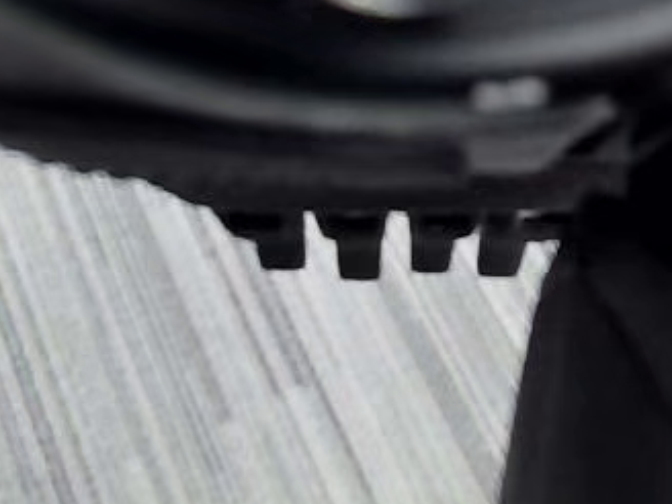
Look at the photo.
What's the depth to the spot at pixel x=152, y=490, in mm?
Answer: It's about 493 mm away.
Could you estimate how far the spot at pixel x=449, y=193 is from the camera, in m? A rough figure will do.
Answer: About 0.06 m from the camera.
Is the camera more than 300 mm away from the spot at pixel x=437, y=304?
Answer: Yes.
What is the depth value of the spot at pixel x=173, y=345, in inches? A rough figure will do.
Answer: Somewhere near 21 in.
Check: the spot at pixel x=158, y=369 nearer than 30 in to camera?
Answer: Yes.
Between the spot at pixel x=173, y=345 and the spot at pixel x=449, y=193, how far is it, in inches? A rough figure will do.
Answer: 20 in or so.
